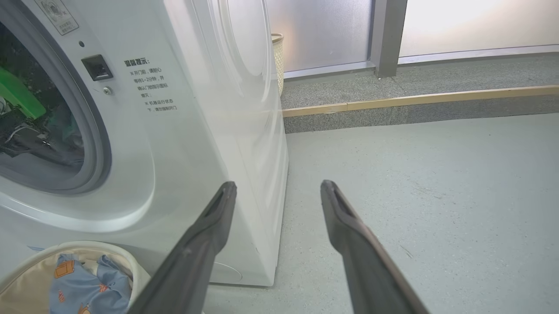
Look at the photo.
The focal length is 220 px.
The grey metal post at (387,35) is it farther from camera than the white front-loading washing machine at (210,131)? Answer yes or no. Yes
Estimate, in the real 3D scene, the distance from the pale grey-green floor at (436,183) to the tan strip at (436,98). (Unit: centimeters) The distance is about 38.3 centimeters.
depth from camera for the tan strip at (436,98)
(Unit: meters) 0.803 meters or so.
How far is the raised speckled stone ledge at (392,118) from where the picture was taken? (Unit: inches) 34.2 inches from the camera.
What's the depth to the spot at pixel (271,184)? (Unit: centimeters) That's 46.8 centimeters.
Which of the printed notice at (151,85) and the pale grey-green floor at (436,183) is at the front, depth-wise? The printed notice.
